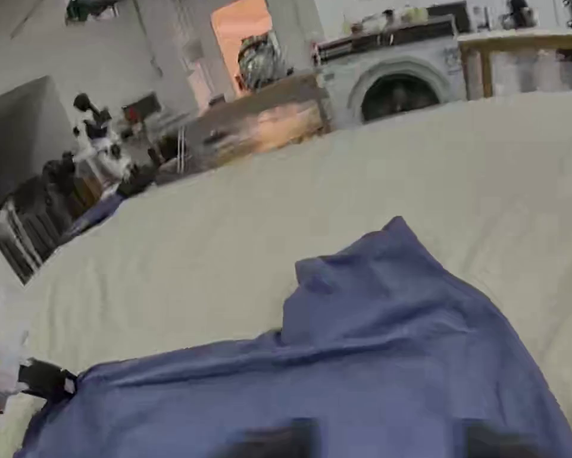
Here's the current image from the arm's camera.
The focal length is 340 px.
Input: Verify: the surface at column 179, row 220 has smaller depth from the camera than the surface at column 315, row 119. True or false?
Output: True.
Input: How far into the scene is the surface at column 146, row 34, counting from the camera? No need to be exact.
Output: 19 feet.
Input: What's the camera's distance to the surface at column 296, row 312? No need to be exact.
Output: 1 foot.
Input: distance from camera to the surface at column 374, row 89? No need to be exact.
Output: 5 feet.
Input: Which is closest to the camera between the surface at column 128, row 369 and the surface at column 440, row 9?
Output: The surface at column 128, row 369.
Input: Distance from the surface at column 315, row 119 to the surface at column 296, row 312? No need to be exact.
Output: 6 feet.
